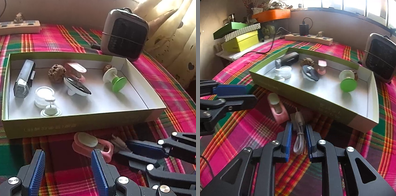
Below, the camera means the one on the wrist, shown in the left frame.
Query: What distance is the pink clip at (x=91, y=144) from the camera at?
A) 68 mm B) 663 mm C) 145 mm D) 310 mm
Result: C
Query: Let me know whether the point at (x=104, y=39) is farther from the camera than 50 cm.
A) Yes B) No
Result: B
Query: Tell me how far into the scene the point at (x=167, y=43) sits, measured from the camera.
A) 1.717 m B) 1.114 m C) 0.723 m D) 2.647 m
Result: C
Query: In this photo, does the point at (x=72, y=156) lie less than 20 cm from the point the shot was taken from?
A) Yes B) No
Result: A
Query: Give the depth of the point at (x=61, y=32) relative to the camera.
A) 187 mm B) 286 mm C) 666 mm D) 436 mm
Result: D
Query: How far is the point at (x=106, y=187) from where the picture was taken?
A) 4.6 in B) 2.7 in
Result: B
